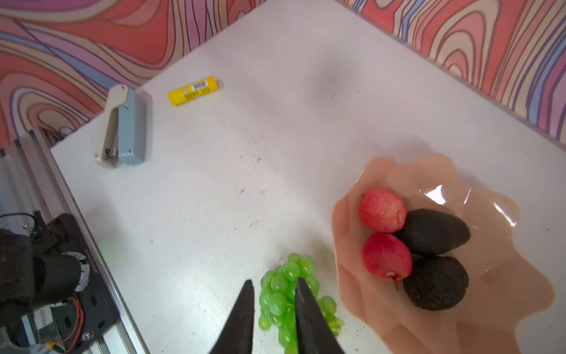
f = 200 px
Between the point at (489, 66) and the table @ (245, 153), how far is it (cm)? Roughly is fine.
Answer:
I'd say 51 centimeters.
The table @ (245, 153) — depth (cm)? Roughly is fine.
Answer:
37 centimeters, roughly.
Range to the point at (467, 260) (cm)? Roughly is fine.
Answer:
The depth is 28 centimeters.
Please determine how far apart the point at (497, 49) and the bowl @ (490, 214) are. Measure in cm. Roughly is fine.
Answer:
roughly 31 centimeters
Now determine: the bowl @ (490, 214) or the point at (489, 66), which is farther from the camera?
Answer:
The point at (489, 66) is further away.
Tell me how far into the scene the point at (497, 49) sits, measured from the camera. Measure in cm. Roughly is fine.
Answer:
Close to 37 centimeters.
